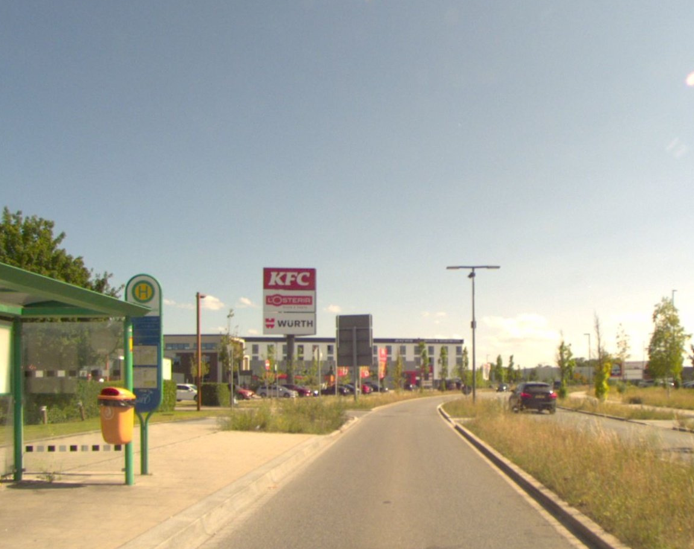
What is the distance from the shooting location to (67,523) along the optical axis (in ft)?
19.1

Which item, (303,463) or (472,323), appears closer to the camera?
(303,463)

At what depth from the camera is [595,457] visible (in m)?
7.98

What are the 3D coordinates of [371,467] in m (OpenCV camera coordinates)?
(0.53, 3.81, 10.42)

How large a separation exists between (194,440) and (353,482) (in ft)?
20.3

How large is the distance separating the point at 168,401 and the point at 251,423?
36.4 feet

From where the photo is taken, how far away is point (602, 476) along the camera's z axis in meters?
7.33

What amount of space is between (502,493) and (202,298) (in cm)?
2328

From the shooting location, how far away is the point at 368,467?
34.2 ft

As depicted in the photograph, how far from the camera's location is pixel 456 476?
887cm

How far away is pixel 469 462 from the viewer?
10.4m

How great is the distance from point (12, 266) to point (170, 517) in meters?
13.9

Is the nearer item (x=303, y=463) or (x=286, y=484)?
(x=286, y=484)

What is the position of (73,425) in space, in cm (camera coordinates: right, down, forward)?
(-871, 494, 1817)

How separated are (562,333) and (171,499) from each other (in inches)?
1474

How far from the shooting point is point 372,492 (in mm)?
7902

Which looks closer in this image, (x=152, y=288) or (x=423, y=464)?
(x=152, y=288)

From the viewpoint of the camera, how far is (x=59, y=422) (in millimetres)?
17960

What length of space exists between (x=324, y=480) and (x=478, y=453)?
429 cm

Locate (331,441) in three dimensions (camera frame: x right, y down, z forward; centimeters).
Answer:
(-37, 466, 1494)

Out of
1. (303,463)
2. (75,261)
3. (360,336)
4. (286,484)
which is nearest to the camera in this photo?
(286,484)

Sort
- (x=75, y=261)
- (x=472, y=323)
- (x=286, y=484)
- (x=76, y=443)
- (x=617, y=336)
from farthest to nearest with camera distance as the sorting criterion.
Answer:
(x=617, y=336), (x=472, y=323), (x=75, y=261), (x=76, y=443), (x=286, y=484)

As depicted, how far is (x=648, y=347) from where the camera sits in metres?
35.4
